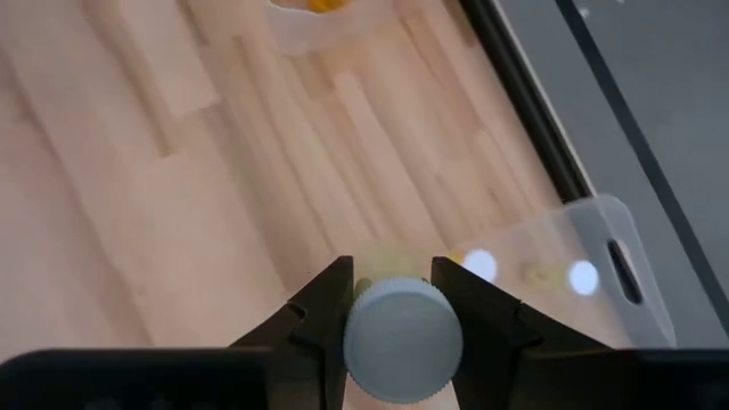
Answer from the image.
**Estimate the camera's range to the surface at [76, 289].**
That's 11.3 in.

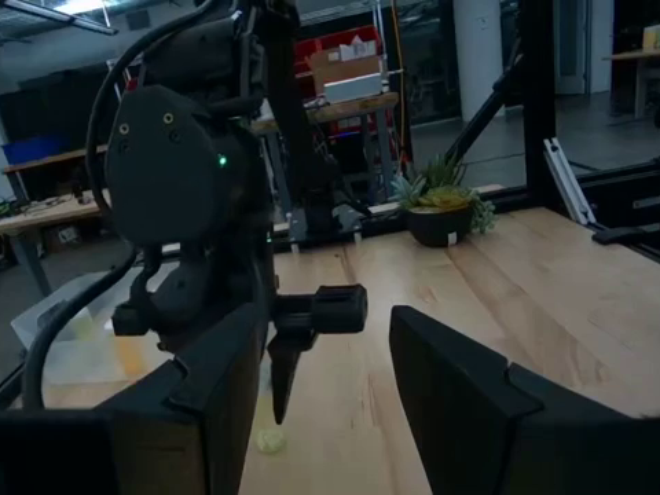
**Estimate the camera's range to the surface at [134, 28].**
That's 179.5 in.

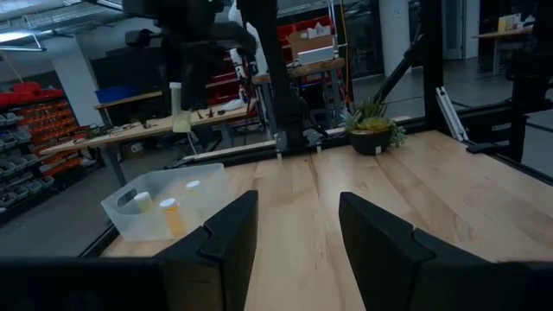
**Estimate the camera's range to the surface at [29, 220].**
That's 125.6 in.

